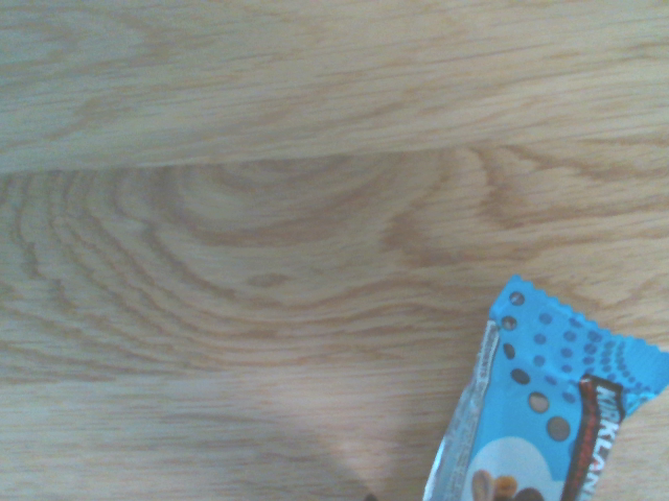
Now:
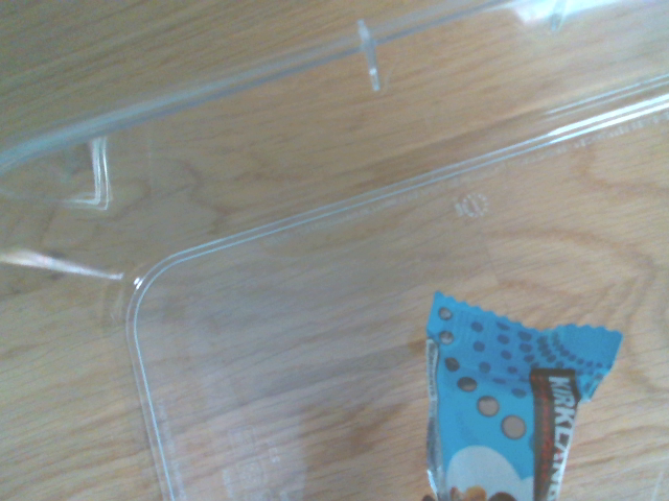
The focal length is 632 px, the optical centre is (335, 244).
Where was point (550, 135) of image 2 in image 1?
out of view
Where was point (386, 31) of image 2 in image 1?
out of view
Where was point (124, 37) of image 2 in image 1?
out of view
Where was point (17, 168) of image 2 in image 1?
out of view
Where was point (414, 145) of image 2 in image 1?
out of view
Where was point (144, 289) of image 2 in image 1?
out of view
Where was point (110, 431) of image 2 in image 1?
out of view
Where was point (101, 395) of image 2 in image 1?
out of view
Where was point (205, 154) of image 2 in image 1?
out of view
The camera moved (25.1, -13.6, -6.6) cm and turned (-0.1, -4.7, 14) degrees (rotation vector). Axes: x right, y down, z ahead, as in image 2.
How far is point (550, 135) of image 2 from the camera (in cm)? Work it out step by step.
In image 1: out of view, so can't triangulate
Depth ≈ 20.0 cm
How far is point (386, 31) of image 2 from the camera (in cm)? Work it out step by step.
In image 1: out of view, so can't triangulate
Depth ≈ 20.9 cm
